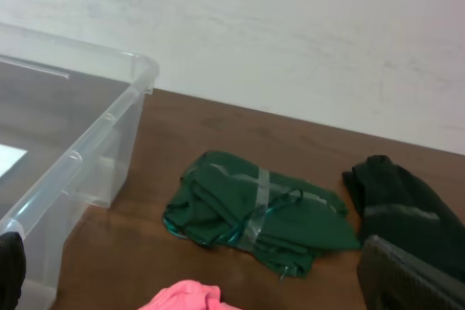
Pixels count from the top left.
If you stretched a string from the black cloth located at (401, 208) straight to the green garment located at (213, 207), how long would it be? About 8.7 inches
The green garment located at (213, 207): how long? About 6.5 inches
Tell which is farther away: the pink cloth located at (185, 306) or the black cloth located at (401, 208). The black cloth
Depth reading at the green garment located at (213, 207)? About 12.4 inches
